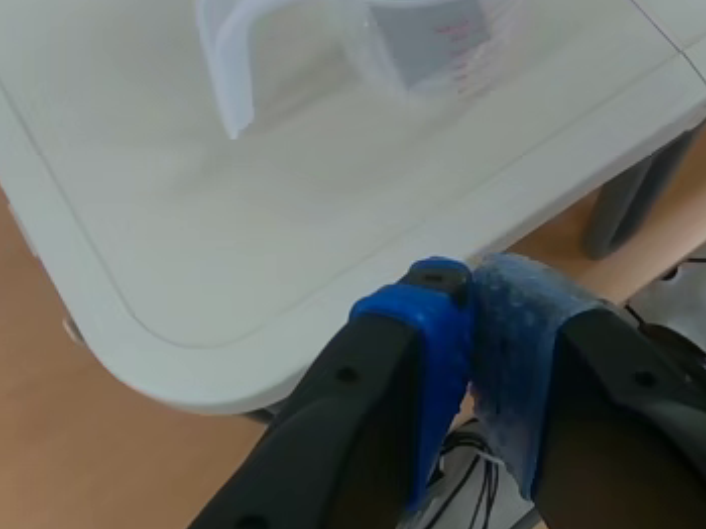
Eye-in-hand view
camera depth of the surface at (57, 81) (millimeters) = 352
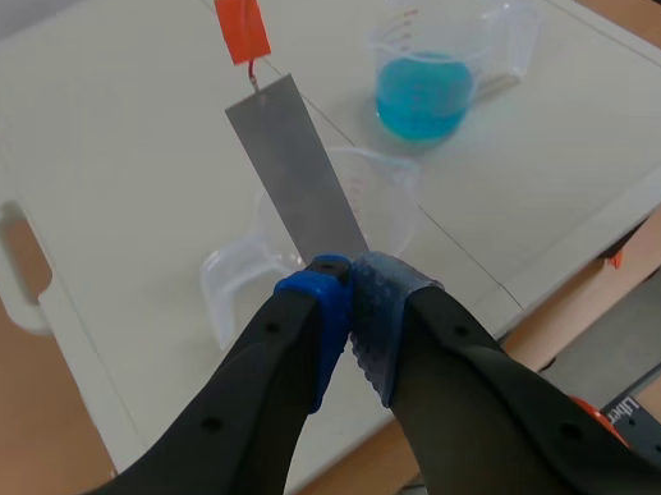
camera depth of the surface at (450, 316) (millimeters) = 99
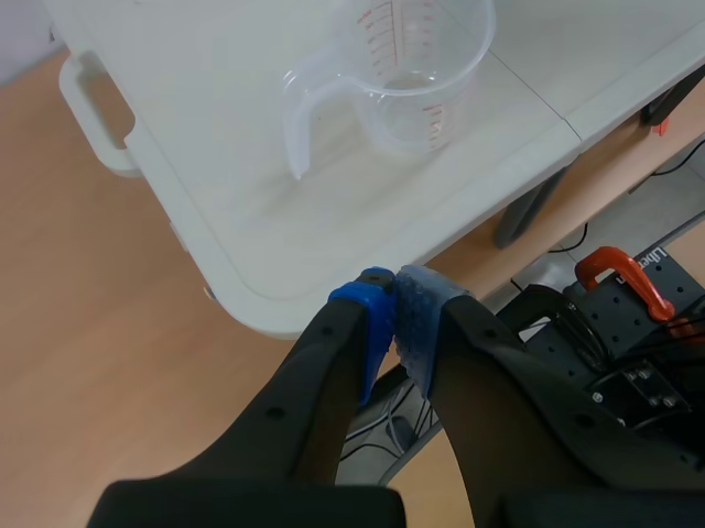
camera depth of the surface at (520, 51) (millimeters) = 323
